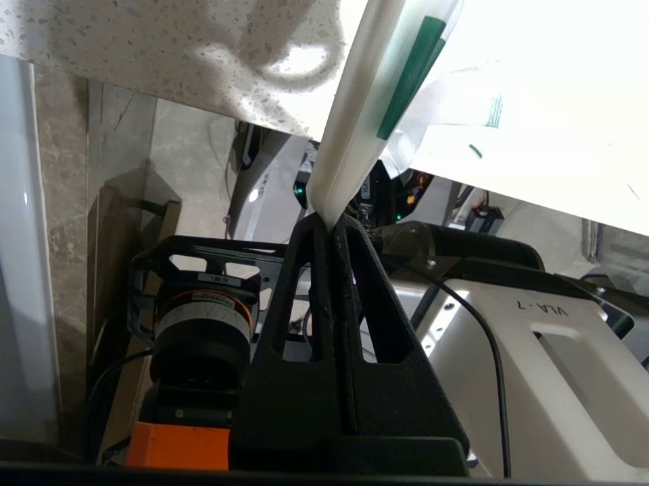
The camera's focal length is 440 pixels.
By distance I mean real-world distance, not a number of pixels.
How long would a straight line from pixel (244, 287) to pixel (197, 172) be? 99.2 cm
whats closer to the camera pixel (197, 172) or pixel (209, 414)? pixel (209, 414)
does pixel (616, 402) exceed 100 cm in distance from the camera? no
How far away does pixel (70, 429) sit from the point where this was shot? 114.5 cm
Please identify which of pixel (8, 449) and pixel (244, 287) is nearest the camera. pixel (244, 287)
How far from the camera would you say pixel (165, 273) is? 39.5 cm
